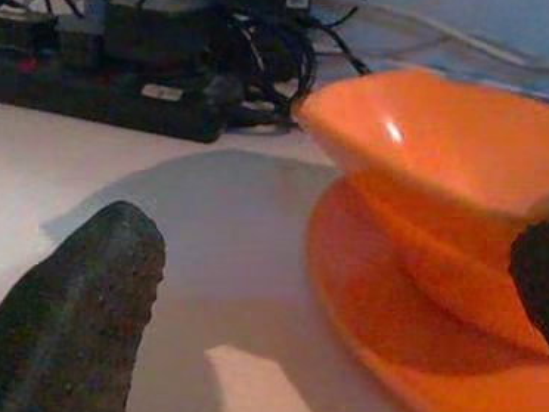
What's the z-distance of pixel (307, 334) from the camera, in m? 0.188 metres
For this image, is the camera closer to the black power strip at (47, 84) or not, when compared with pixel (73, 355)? nope
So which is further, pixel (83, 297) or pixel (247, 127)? pixel (247, 127)
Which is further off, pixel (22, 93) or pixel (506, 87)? pixel (506, 87)
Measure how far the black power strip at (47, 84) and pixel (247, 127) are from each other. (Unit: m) 0.128 metres
